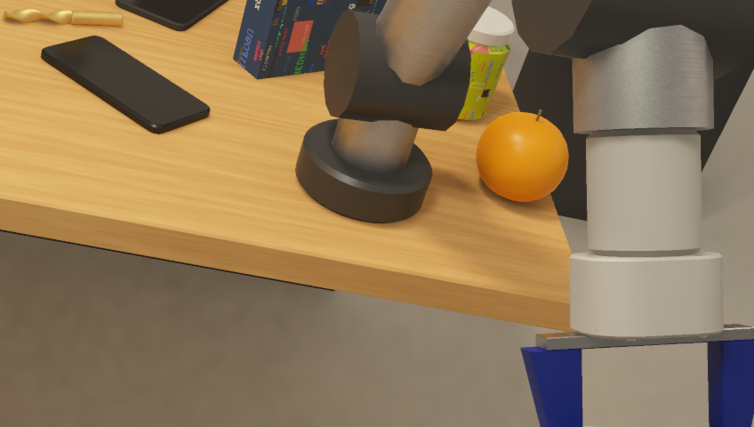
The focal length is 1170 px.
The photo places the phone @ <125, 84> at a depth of 97.0 cm.
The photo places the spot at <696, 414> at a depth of 197.0 cm.
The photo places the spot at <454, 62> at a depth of 87.1 cm.
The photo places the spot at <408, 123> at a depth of 89.1 cm.
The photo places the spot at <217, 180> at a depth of 90.3 cm.
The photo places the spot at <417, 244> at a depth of 90.7 cm.
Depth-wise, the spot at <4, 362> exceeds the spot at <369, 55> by 77.1 cm.
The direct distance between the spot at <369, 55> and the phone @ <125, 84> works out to 23.8 cm.
